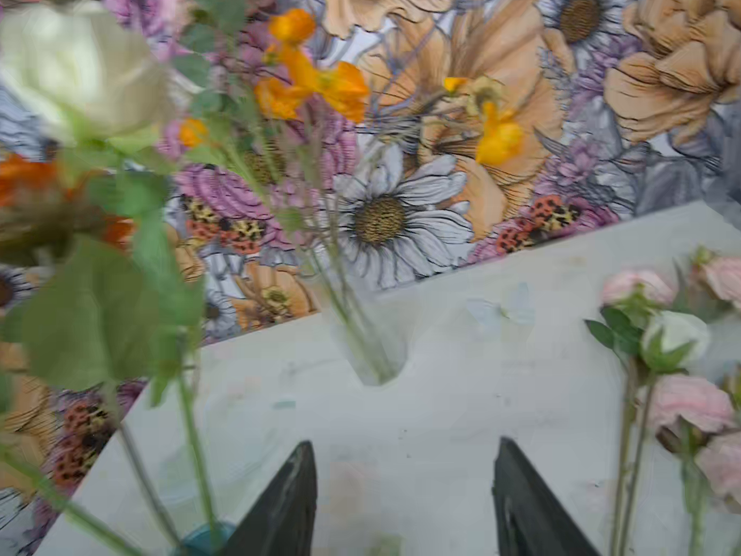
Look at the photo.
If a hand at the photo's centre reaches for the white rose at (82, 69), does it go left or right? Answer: Left.
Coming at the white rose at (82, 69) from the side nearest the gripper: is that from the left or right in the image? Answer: Right.
